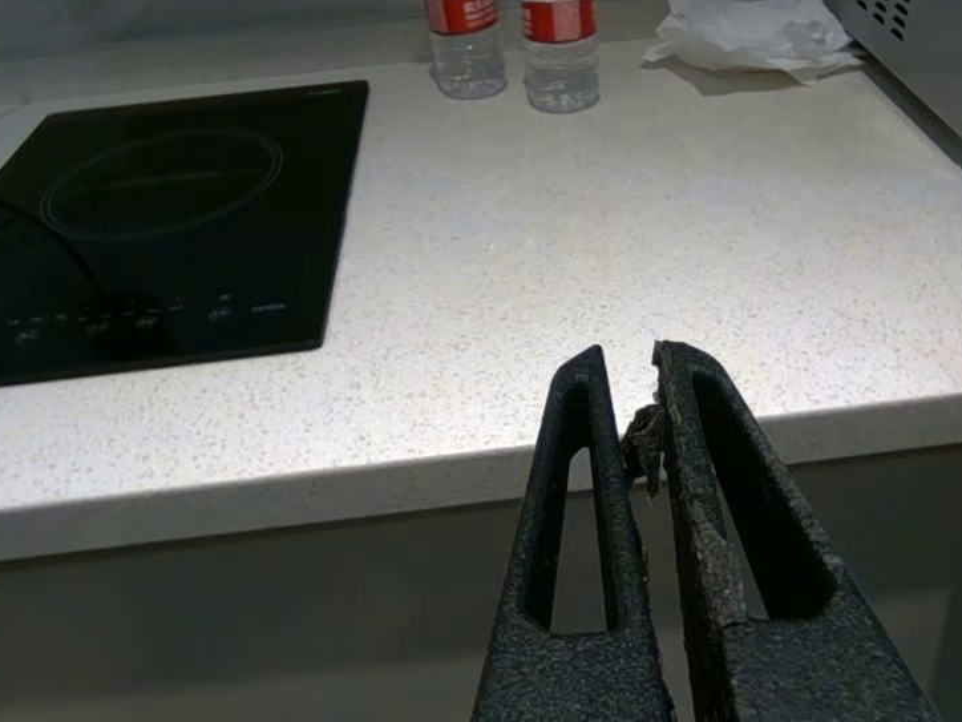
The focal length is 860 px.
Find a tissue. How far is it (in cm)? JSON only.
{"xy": [746, 24], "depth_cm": 80.7}
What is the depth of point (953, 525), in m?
0.540
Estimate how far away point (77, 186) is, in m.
0.688
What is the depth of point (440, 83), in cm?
79.7
